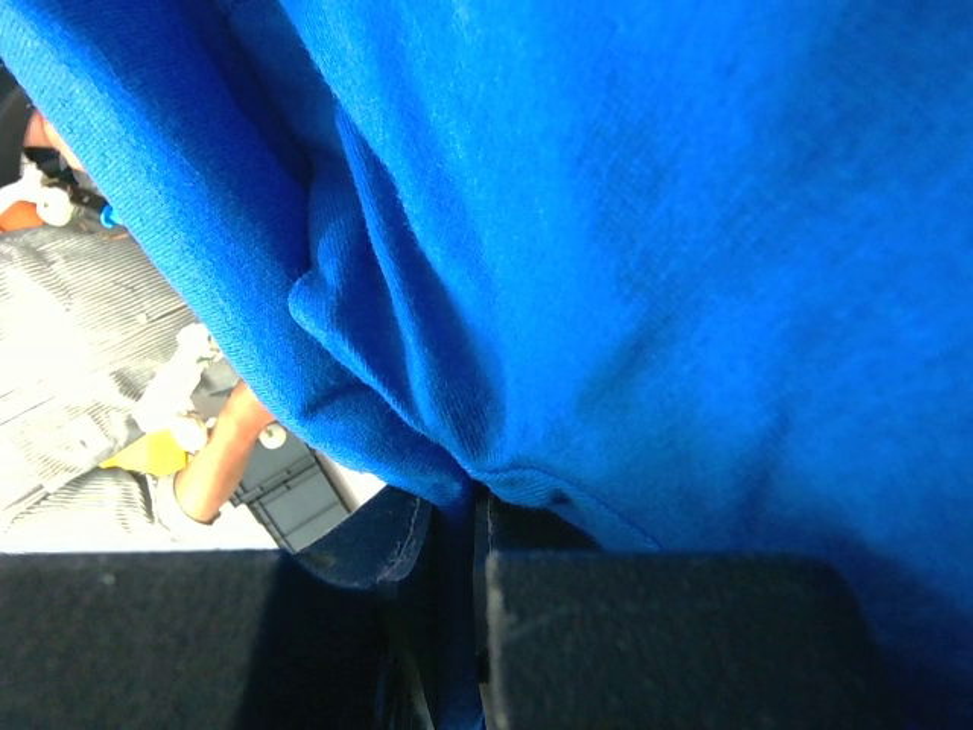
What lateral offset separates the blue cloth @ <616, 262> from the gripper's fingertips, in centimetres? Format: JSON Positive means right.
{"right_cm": 2.0}

